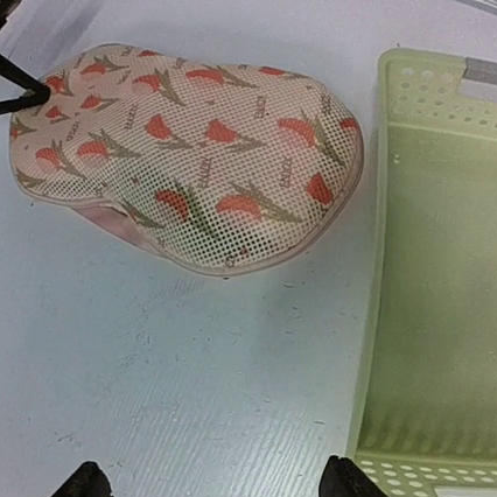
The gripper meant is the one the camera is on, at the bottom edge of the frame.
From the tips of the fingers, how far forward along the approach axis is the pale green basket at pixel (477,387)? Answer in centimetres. 12.6 cm from the fingertips.
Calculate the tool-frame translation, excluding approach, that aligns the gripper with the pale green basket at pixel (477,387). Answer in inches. You'd move 7.7 in to the right and 3.7 in down.
